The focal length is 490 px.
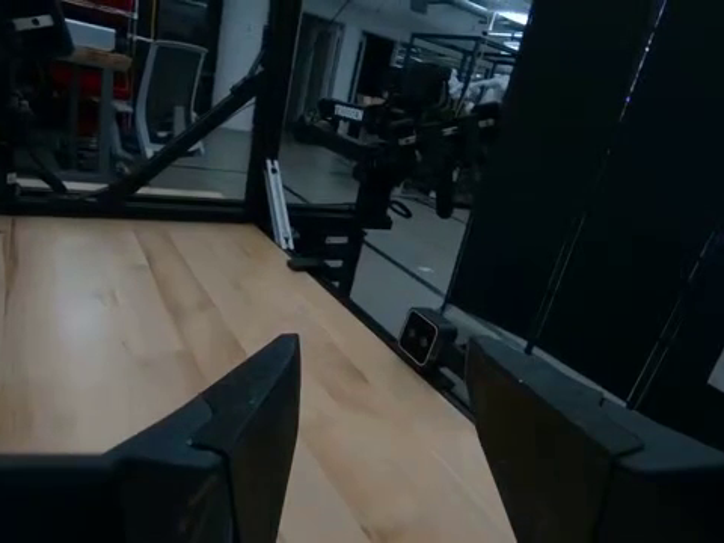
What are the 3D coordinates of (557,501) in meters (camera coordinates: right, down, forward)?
(0.029, 0.034, 0.072)

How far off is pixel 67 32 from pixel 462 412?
0.52 metres

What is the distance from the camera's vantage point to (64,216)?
2.090 ft

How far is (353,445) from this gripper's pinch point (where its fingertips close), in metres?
0.27

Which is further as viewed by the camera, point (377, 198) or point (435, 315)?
point (377, 198)

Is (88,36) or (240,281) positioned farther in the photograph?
(88,36)

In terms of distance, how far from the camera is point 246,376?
0.08 metres

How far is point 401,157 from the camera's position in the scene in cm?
86.5

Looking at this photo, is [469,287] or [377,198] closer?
[377,198]

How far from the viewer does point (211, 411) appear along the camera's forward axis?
6.8 cm

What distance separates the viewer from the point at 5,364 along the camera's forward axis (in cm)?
34.7

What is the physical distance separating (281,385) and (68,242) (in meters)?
0.59

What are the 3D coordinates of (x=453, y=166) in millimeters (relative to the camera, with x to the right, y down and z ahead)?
(143, -166, 781)

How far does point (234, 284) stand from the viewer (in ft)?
1.84

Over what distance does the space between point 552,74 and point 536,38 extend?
0.20m

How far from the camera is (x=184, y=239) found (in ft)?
2.16

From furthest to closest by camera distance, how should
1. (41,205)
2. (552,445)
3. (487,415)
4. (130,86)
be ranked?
(130,86) → (41,205) → (487,415) → (552,445)

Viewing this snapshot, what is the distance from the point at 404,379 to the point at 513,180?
6.870 feet

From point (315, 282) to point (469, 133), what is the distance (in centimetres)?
35.2

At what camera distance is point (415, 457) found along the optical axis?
1.176 feet

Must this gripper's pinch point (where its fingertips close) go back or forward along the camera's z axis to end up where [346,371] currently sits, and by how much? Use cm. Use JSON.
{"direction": "forward", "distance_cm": 33.4}

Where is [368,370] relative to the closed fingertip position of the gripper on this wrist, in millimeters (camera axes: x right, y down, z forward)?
(-1, 72, 346)

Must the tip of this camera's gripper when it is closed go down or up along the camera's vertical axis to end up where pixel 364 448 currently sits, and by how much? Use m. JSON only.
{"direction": "down", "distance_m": 0.109}

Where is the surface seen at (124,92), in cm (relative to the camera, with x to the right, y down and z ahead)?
(-141.6, -106.3, 284.7)

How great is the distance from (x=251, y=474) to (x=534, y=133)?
243.1 centimetres

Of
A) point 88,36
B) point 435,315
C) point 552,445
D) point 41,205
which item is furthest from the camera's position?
point 88,36

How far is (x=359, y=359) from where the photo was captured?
0.47 m
